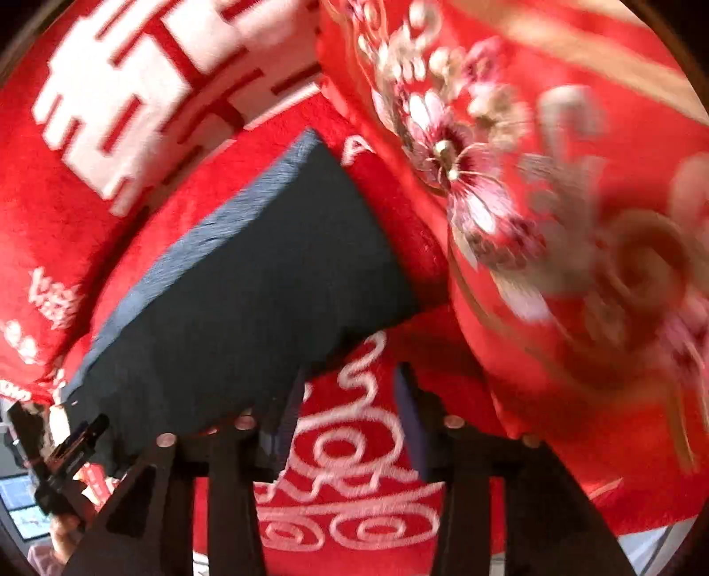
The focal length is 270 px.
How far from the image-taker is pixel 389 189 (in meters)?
0.179

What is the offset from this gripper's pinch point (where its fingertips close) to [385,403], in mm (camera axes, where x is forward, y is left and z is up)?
(28, -22, -25)

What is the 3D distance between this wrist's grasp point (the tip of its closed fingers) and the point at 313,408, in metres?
0.058

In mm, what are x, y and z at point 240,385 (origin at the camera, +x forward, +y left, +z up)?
(190, 81, -63)

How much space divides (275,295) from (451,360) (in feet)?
0.413

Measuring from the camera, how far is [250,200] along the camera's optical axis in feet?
0.702

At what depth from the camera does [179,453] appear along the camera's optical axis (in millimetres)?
64

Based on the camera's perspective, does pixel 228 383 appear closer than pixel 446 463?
No

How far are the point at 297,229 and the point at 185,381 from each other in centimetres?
16.7

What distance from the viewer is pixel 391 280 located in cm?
16.7

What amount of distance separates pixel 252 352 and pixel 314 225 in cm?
10.3

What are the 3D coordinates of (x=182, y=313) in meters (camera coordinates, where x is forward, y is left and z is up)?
(0.220, 0.153, -0.011)

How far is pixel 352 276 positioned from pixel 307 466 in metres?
0.136

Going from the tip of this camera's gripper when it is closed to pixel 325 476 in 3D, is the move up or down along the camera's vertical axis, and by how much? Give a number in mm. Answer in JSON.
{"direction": "down", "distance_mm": 84}

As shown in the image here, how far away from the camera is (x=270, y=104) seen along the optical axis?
0.821ft

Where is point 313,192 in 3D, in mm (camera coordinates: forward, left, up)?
(194, 25, 83)

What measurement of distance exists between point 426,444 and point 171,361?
24.2 centimetres

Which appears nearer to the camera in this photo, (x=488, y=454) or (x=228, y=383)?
(x=488, y=454)

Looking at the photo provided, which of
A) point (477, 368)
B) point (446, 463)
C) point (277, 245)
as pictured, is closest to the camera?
point (446, 463)

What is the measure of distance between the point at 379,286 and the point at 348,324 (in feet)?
0.102

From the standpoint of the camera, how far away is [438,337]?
15.5cm

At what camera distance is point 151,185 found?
27.1 cm

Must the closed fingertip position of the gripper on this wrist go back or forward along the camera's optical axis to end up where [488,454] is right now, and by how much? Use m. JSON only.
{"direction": "back", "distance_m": 0.064}

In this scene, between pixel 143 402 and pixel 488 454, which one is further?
pixel 143 402

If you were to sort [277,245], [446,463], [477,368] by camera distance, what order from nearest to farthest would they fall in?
[446,463]
[477,368]
[277,245]

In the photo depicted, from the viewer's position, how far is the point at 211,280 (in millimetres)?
214

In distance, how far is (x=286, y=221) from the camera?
0.198m
